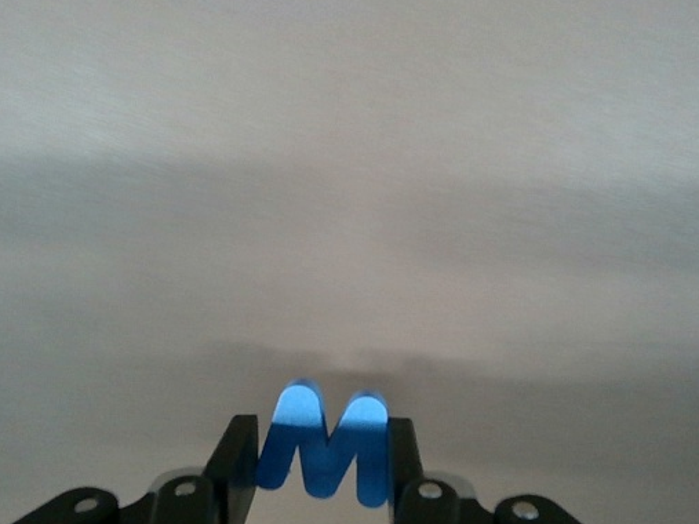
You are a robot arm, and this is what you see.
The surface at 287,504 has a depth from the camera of 8 in.
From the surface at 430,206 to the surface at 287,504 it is 5 in.
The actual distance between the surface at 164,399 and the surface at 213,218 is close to 3 in.
